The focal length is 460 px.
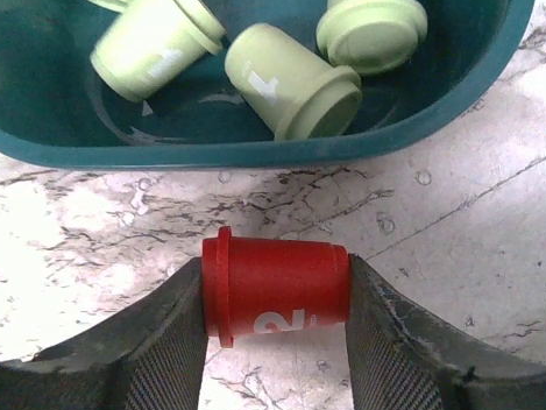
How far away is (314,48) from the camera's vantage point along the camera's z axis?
0.176 meters

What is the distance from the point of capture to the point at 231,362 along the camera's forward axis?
0.171 meters

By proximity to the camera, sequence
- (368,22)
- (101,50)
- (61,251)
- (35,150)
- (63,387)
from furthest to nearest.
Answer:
1. (61,251)
2. (101,50)
3. (368,22)
4. (35,150)
5. (63,387)

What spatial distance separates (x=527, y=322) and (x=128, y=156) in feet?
0.469

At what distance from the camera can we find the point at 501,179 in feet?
0.538

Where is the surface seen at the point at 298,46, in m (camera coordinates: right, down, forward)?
(0.009, -0.053, 0.154)

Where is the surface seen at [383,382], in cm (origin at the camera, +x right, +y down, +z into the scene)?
(2.2, 3.5, 8.9)

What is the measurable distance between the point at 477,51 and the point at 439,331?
0.072m

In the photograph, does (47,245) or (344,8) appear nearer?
(344,8)

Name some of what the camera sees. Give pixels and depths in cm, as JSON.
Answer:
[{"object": "red capsule", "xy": [275, 287], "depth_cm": 12.8}]

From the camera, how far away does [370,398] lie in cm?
10.1

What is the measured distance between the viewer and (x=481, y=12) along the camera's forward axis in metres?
0.124

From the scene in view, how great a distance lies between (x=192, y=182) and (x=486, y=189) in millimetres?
111

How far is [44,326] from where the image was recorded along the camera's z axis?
18.4 centimetres

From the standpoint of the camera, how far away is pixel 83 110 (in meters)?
0.180

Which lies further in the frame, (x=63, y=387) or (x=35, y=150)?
(x=35, y=150)

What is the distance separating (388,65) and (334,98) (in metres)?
0.035

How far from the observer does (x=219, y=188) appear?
0.590ft
